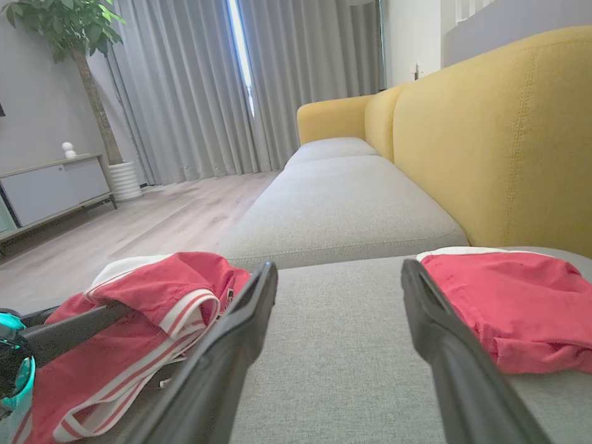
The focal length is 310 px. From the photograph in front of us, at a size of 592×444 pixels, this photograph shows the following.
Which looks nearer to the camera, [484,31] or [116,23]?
[484,31]

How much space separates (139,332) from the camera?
0.251 meters

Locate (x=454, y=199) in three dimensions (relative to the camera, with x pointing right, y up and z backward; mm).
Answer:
(375, 54, -691)

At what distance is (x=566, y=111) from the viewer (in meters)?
0.433

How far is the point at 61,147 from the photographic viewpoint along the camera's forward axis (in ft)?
9.618

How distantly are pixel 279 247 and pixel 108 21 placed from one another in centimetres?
332.3

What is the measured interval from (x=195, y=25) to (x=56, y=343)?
12.959 ft

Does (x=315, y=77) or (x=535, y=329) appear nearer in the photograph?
(x=535, y=329)

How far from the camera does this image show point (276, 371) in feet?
0.830

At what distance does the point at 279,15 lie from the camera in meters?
3.300

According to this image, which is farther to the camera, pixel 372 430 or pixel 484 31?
pixel 484 31

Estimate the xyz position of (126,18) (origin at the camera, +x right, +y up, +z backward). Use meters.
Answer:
(-1.755, 2.106, -3.504)

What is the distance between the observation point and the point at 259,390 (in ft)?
0.780

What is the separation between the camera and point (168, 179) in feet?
13.151

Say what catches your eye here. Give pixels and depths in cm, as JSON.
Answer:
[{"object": "yellow backrest", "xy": [528, 134], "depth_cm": 46.2}, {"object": "folded garment", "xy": [534, 309], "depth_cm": 22.3}]

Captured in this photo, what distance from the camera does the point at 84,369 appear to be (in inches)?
9.21

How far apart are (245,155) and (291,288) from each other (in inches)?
140.50

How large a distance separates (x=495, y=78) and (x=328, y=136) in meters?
2.264
